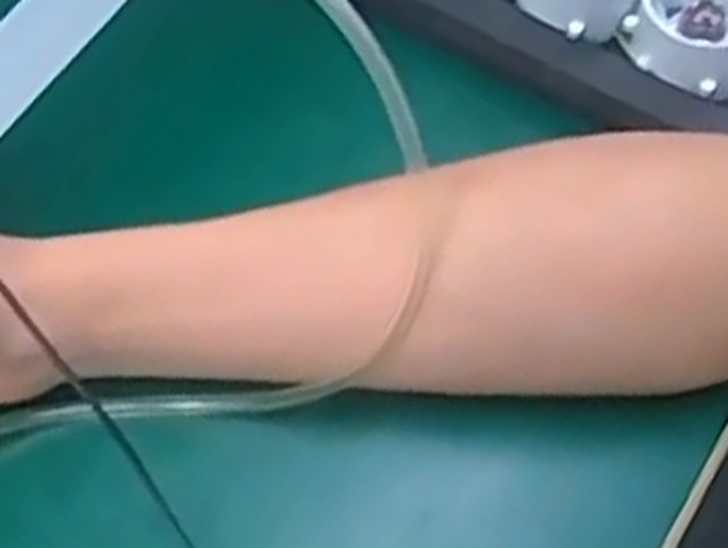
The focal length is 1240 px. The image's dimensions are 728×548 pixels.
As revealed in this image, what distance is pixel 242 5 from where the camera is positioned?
1.443ft

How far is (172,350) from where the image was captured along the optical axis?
417 mm

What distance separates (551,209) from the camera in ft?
1.275

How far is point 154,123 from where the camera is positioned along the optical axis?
0.469m

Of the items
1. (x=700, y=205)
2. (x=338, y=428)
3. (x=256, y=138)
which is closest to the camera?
(x=700, y=205)

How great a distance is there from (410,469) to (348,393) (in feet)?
0.109

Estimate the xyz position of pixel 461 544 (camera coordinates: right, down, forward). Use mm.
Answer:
(33, 91, 418)

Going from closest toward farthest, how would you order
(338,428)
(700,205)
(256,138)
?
(700,205) < (338,428) < (256,138)

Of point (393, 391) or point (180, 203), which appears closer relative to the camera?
point (393, 391)

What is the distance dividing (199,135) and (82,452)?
13.0 cm

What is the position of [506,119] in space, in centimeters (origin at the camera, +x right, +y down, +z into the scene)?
(5.7, -6.2, 50.3)

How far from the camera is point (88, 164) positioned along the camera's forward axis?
477mm

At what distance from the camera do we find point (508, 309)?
40.1 cm

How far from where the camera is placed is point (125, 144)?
0.473 m

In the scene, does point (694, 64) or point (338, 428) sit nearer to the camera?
point (338, 428)

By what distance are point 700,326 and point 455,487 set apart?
9.7 cm

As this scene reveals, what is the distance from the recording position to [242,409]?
42.2 cm

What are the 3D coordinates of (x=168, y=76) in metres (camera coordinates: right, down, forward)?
(-0.072, -0.073, 0.459)

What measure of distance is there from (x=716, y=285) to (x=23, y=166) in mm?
259

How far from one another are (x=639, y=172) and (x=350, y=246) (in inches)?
3.69

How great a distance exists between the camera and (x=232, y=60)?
45.3 cm

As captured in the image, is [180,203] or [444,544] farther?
[180,203]

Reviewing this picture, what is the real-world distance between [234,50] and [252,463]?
0.488 ft
